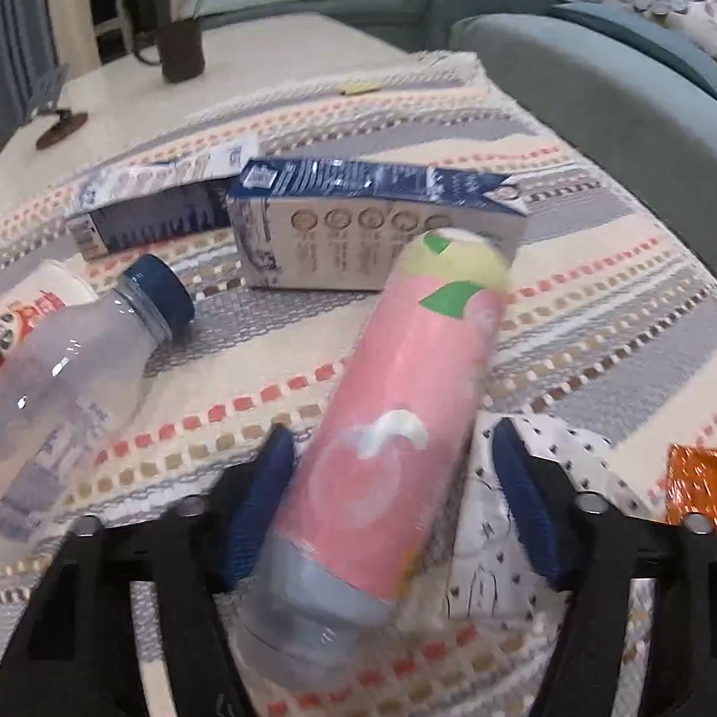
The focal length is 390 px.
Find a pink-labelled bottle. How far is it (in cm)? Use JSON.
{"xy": [365, 496], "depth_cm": 9.8}
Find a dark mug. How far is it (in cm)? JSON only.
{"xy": [180, 41], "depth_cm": 35.2}
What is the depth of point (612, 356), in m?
0.18
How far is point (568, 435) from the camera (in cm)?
15.3
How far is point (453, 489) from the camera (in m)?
0.14
